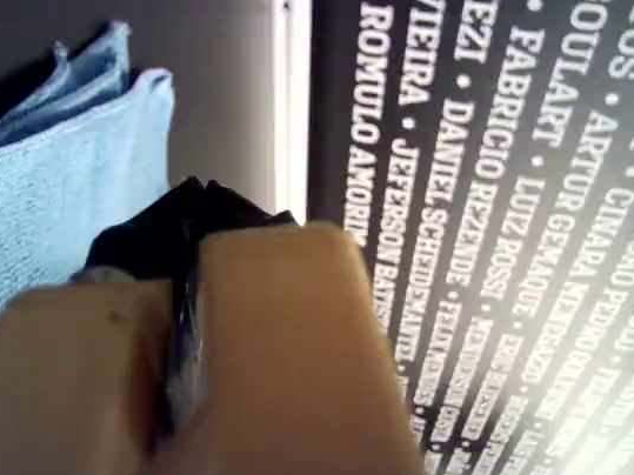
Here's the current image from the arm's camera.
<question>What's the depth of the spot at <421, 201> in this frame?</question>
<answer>68.6 centimetres.</answer>
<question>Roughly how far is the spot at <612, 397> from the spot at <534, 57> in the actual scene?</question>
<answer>52.0 centimetres.</answer>
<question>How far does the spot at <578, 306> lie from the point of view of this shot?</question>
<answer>73.8 centimetres.</answer>
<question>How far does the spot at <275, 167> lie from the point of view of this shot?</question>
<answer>57.5 centimetres.</answer>
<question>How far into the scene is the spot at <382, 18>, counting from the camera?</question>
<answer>54.9 centimetres.</answer>
